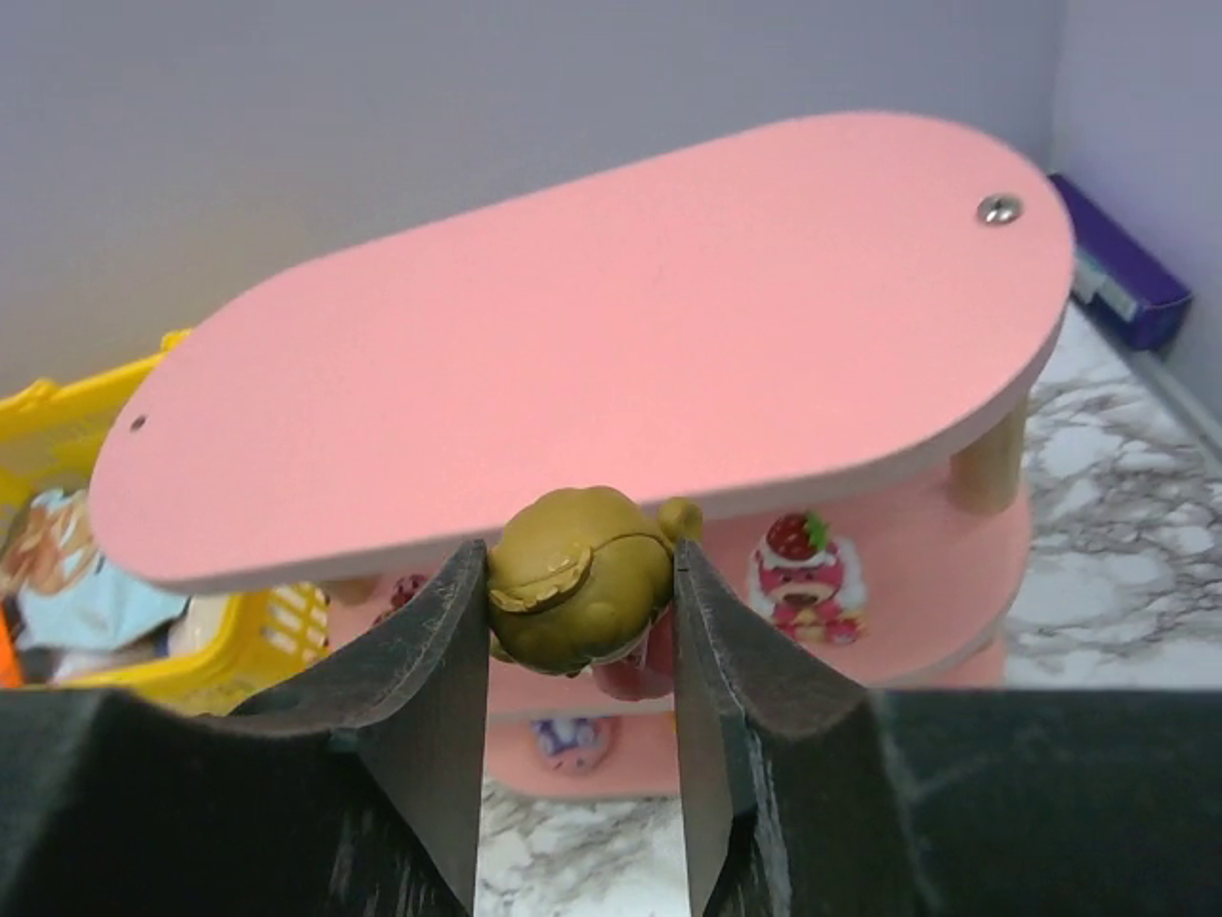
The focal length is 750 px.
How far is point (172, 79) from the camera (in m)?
0.540
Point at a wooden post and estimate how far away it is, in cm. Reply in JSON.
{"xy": [993, 459], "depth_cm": 32.1}
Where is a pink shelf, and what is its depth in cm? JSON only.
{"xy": [611, 325], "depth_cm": 27.1}
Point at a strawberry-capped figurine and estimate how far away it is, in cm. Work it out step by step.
Position in the image: (799, 574)
Endpoints: (749, 579), (863, 579)
Span in the image = 863 - 749 = 114 px
True span ≈ 5.0 cm
Depth = focal length * true span / span in the image = 750 * 5.0 / 114 = 32.9 cm
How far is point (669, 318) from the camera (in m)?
0.264
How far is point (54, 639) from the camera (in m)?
0.608
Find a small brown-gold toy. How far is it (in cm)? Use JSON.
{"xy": [569, 583], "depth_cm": 12.4}
